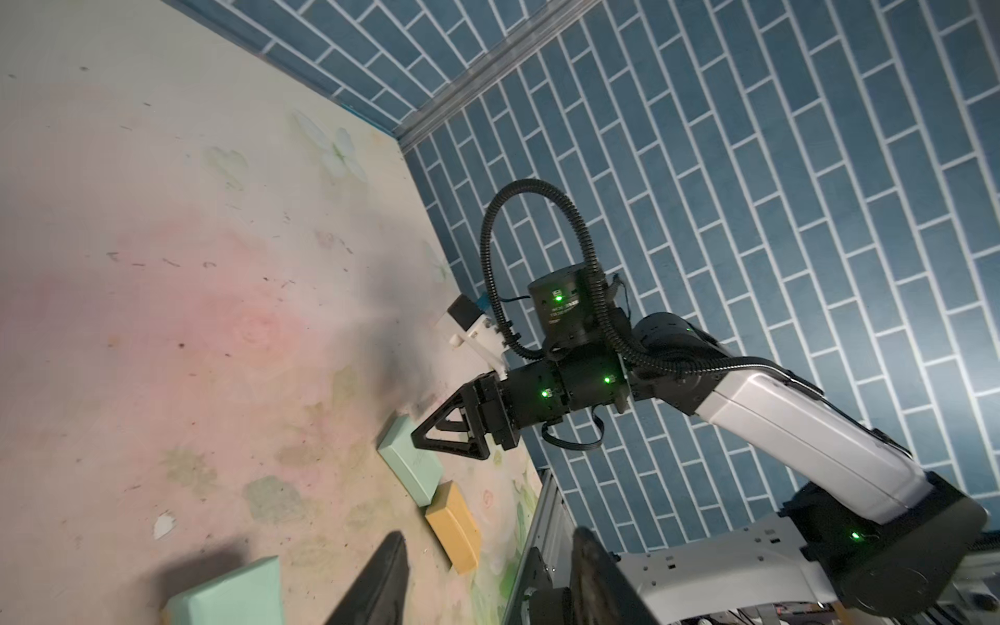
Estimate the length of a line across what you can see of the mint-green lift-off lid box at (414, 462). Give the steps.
True span ≈ 8.1 cm
Opposite edges: (390, 429), (435, 490)
Apparent span = sqrt((435 - 390)^2 + (490 - 429)^2) = 76 px
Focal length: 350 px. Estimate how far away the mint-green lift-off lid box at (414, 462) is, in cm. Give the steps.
Depth = focal length * true span / apparent span = 350 * 8.1 / 76 = 37.3 cm
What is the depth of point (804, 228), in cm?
54.4
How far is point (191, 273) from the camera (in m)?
0.256
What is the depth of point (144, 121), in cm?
26.5
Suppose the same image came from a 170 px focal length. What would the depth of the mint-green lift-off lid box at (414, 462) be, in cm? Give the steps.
Depth = focal length * true span / apparent span = 170 * 8.1 / 76 = 18.1 cm
